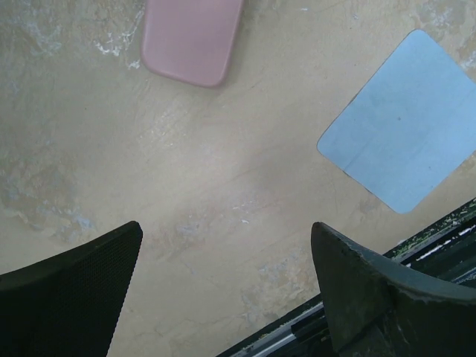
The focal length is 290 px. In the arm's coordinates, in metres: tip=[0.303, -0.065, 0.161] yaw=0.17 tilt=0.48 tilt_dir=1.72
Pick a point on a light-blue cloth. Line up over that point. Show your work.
Light-blue cloth: at (405, 132)
Where the gripper would land: (230, 155)
Error right in the image ≈ 0.172 m
Error up in the image ≈ 0.023 m
Image right, in the arm's axes = (cos(yaw), sin(yaw)) = (cos(0.17), sin(0.17)) = (0.986, 0.169)
Image up, in the arm's axes = (-sin(yaw), cos(yaw)) = (-0.169, 0.986)
Move = error right × image right + error up × image up = 0.172 × (0.986, 0.169) + 0.023 × (-0.169, 0.986) = (0.166, 0.052) m
Target = tip + move = (0.303, -0.065) + (0.166, 0.052) = (0.469, -0.013) m
Length of the move = √(0.166² + 0.052²) = 0.174 m
Lined up before moving (within 0.02 m)? 0.174 ≥ 0.02, so no
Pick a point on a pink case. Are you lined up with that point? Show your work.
Pink case: at (189, 33)
Where the gripper would land: (230, 155)
Error right in the image ≈ -0.030 m
Error up in the image ≈ 0.104 m
Image right, in the arm's axes = (cos(yaw), sin(yaw)) = (cos(0.17), sin(0.17)) = (0.986, 0.169)
Image up, in the arm's axes = (-sin(yaw), cos(yaw)) = (-0.169, 0.986)
Move = error right × image right + error up × image up = -0.030 × (0.986, 0.169) + 0.104 × (-0.169, 0.986) = (-0.047, 0.097) m
Target = tip + move = (0.303, -0.065) + (-0.047, 0.097) = (0.256, 0.032) m
Length of the move = √((-0.047)² + 0.097²) = 0.108 m
Lined up (within 0.02 m)? 0.108 ≥ 0.02, so no
